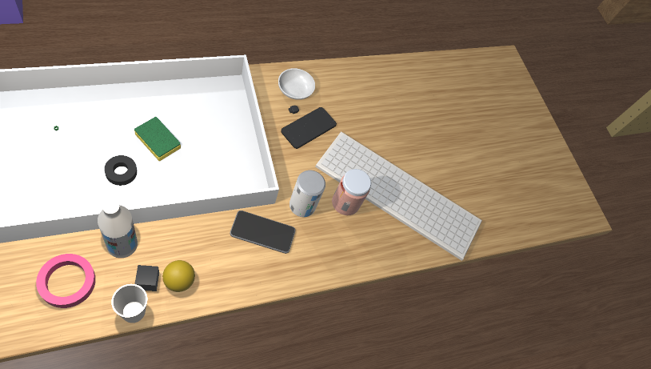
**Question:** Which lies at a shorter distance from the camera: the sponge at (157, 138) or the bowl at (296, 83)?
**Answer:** The sponge, it seems.

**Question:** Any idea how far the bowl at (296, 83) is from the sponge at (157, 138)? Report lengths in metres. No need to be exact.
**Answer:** Close to 0.4 m.

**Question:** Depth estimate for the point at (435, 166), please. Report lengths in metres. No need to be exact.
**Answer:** It's about 1.5 m away.

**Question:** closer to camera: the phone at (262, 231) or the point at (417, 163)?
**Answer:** The closer one is the phone at (262, 231).

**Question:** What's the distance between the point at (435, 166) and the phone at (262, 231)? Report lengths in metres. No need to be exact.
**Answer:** The distance is about 0.5 m.

